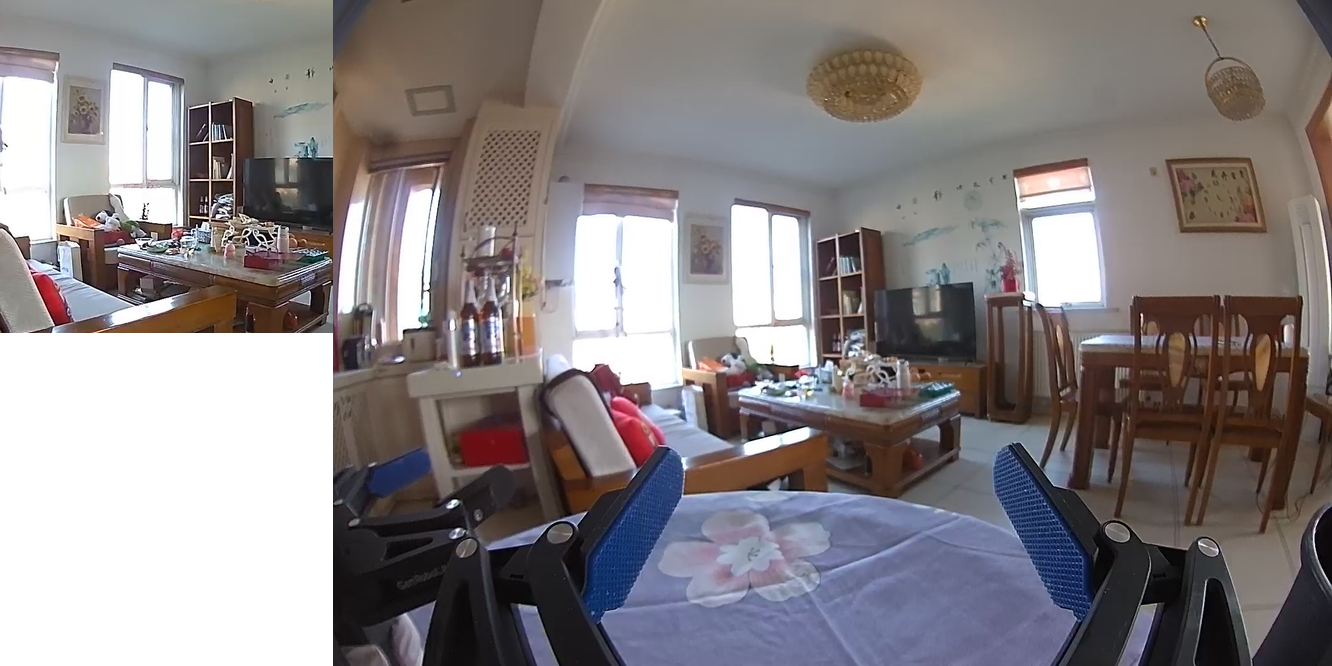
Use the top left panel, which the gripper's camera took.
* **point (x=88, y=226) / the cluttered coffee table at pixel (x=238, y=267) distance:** 1.61m
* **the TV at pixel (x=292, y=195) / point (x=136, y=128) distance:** 1.89m
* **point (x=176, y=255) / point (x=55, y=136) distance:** 1.92m
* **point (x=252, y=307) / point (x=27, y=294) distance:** 1.31m
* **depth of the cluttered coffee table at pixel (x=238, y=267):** 1.97m
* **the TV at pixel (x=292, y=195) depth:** 3.66m
